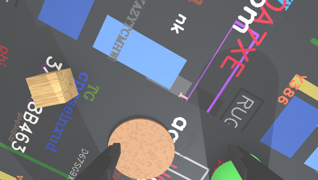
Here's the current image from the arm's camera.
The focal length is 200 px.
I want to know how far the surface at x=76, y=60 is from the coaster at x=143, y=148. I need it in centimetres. 15.0
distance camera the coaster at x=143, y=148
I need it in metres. 0.289
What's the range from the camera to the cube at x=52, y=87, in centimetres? 23.7
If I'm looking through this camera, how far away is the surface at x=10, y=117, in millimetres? 288
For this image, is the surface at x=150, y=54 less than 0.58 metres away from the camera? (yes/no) yes
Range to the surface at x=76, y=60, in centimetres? 26.5
